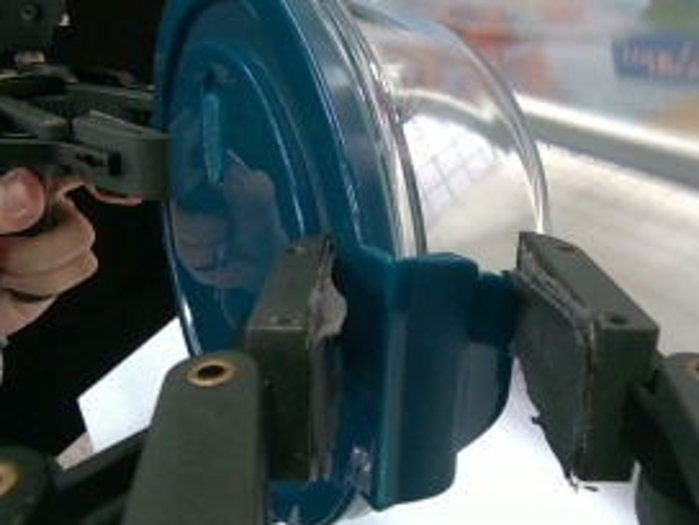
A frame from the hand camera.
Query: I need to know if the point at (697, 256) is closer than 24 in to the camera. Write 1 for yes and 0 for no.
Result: 1
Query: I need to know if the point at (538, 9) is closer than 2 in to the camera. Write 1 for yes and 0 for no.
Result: 0
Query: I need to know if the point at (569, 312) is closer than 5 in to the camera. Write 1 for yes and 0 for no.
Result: 1
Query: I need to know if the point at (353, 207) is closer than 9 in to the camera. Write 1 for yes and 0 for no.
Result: 1
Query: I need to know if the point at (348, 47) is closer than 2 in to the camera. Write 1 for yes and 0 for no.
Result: 0
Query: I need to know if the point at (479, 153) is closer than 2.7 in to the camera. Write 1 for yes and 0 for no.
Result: 0
